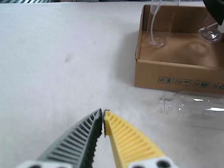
(1) Where along the depth axis is the counter at (53, 70), counting from the camera?
A: 18.5 cm B: 29.9 cm
Solution: B
(2) Determine whether pixel (149, 54) or the uncapped bottle at (192, 109) is closer to the camera.
A: the uncapped bottle at (192, 109) B: pixel (149, 54)
Solution: A
(3) Is the cardboard box at (168, 72) less than 9 cm away from where the picture was taken?
A: Yes B: No
Solution: B
(4) Which lies at the greater depth: pixel (58, 107) or pixel (135, 51)?
A: pixel (135, 51) B: pixel (58, 107)
Solution: A
(5) Does the camera see pixel (87, 153) at a greater distance than pixel (139, 93)?
A: No B: Yes
Solution: A
(6) How far away from the viewer does pixel (35, 110) sit?
A: 8.7 cm B: 24.7 cm C: 14.7 cm
Solution: B
(7) What's the as-the-crow-flies distance from the cardboard box at (168, 72) to the uncapped bottle at (192, 109)?
A: 3.9 cm B: 6.5 cm
Solution: B
